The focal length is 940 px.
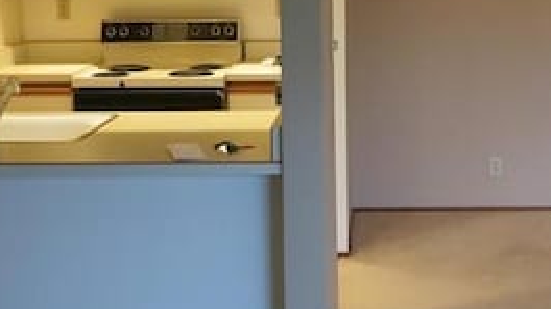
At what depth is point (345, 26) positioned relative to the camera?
4702mm

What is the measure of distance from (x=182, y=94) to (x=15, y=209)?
1.96m

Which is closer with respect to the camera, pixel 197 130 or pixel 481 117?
pixel 197 130

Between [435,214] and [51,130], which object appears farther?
[435,214]

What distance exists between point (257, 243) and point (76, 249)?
1.87 ft

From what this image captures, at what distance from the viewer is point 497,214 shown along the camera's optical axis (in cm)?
547

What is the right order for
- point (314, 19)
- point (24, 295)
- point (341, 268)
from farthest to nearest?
point (341, 268), point (24, 295), point (314, 19)

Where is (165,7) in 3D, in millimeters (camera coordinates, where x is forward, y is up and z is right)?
(5602, 860, -631)

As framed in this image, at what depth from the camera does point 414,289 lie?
4.36 m

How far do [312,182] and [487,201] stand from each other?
2.99m

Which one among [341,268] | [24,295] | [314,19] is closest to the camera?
[314,19]

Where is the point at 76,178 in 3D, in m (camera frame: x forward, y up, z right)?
(2.99, -0.07, -0.59)

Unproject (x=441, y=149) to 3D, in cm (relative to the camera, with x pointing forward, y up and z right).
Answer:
(548, 3, 97)

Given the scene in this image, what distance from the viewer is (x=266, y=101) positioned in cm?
502

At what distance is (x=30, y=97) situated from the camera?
16.9ft

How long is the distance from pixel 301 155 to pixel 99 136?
2.92ft

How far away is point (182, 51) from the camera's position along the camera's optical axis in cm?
559

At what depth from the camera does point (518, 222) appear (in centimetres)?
530

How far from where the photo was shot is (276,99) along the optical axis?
197 inches

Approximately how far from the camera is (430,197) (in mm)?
5563

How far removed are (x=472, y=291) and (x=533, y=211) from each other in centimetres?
136

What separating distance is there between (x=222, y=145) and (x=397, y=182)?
8.68ft
